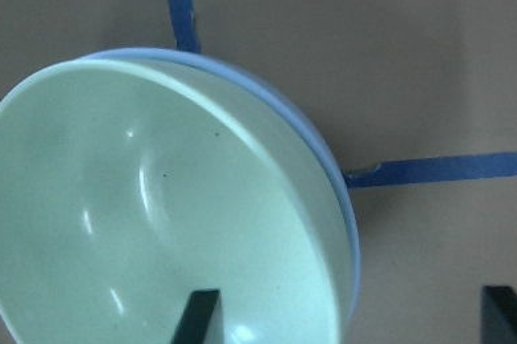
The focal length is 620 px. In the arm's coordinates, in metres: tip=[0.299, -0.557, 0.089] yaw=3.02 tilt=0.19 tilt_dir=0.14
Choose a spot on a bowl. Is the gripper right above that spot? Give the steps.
Bowl: at (144, 177)
Where the gripper would land: (374, 202)
Offset right in the image: about -0.092 m
Offset up in the image: about 0.011 m
Image right, in the arm's axes = (cos(yaw), sin(yaw)) = (cos(3.02), sin(3.02)) = (-0.993, 0.121)
Image up, in the arm's axes = (-sin(yaw), cos(yaw)) = (-0.121, -0.993)
Move = offset right * image right + offset up * image up = -0.092 * (-0.993, 0.121) + 0.011 * (-0.121, -0.993) = (0.090, -0.022) m
Goal = tip + move = (0.299, -0.557) + (0.090, -0.022) = (0.389, -0.579) m
Length of the move = sqrt(0.090^2 + (-0.022)^2) = 0.093 m
Lined up (within 0.02 m)? 0.093 >= 0.02, so no
